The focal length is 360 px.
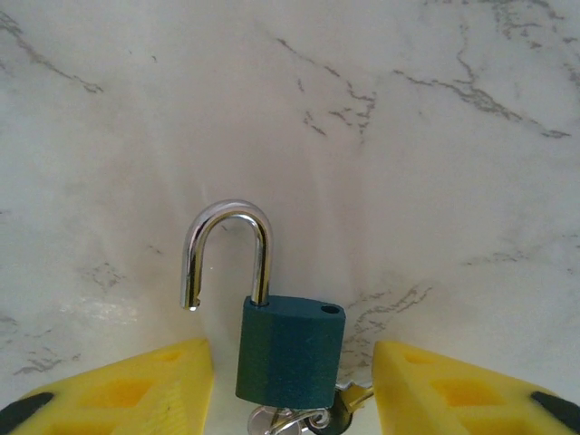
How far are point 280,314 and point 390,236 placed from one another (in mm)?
34

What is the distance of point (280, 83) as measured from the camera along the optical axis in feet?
0.269

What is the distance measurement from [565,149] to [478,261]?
0.116 feet

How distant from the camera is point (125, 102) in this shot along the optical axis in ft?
0.264

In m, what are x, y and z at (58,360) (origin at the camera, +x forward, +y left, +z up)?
(0.091, 0.060, -0.036)

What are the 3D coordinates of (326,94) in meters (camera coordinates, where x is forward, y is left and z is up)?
(0.083, -0.009, 0.029)

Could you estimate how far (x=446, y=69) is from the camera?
3.29 inches

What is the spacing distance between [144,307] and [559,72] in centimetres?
11.7

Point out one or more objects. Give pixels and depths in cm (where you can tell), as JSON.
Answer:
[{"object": "dark green padlock", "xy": [290, 349], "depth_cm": 8.2}, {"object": "ring", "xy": [299, 419]}]

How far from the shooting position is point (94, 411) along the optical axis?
0.195ft

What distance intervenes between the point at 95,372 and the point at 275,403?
1.59 inches

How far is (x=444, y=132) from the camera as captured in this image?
8.6cm

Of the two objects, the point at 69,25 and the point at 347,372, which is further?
the point at 347,372

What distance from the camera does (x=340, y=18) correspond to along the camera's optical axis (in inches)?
3.15

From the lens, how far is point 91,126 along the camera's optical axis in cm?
8.1

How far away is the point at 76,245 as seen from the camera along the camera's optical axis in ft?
0.282
